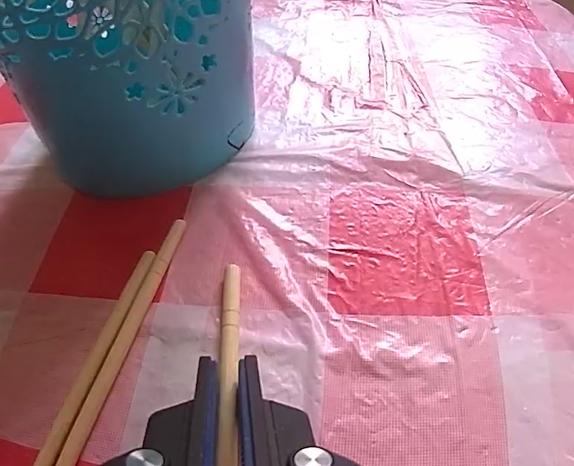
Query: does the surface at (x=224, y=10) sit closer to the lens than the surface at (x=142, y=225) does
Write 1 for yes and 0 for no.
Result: 1
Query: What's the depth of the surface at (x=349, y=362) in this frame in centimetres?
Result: 13.2 centimetres
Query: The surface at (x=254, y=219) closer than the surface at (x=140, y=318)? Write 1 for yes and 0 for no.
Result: 0
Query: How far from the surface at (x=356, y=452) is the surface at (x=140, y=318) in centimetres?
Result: 8.0 centimetres
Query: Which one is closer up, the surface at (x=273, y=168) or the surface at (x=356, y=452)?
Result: the surface at (x=356, y=452)
